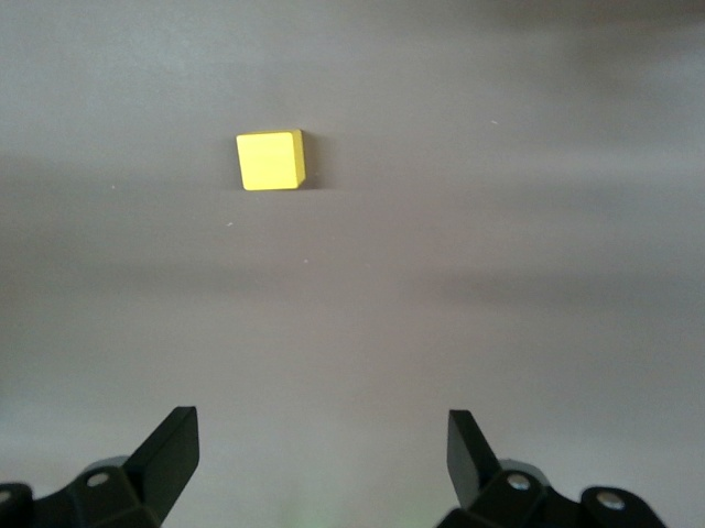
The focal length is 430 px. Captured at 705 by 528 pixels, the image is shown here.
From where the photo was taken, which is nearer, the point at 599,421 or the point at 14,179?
the point at 14,179

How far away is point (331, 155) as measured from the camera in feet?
1.367

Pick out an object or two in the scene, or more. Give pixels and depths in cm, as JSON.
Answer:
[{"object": "block", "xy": [270, 160], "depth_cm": 37.5}]

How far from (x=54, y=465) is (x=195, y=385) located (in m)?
0.282

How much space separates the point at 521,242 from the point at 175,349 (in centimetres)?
41.6

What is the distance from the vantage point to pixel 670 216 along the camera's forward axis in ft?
1.334

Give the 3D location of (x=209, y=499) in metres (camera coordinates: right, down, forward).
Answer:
(-0.209, 0.338, 0.609)

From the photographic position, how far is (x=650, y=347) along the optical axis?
0.457 metres

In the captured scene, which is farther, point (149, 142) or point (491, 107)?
point (149, 142)

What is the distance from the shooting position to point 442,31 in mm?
370

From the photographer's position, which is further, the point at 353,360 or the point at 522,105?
the point at 353,360

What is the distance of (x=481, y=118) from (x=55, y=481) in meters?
0.755

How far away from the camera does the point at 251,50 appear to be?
38.9cm

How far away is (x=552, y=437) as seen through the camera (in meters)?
0.511

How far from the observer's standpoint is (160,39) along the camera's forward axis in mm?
393

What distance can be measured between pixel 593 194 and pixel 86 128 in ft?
1.664

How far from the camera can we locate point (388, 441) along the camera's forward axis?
0.538 m

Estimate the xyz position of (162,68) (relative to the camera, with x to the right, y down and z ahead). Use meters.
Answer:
(-0.184, -0.188, 0.402)
